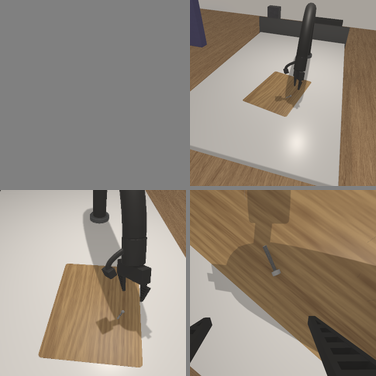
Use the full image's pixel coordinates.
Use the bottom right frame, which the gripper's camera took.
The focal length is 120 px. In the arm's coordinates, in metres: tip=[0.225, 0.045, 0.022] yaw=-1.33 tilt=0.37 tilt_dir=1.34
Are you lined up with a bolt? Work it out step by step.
Bolt: at (271, 261)
Where the gripper would land: (278, 295)
Offset right in the image ~ -0.006 m
Offset up in the image ~ 0.040 m
Image right, in the arm's axes = (cos(yaw), sin(yaw)) = (cos(-1.33), sin(-1.33)) = (0.238, -0.971)
Image up, in the arm's axes = (-sin(yaw), cos(yaw)) = (0.971, 0.238)
Move = offset right * image right + offset up * image up = -0.006 * (0.238, -0.971) + 0.040 * (0.971, 0.238) = (0.037, 0.015) m
New position = tip + move = (0.225, 0.045) + (0.037, 0.015) = (0.262, 0.060) m
Distance to move = sqrt(0.037**2 + 0.015**2) = 0.040 m
Lined up (within 0.02 m)? 0.040 >= 0.02, so no
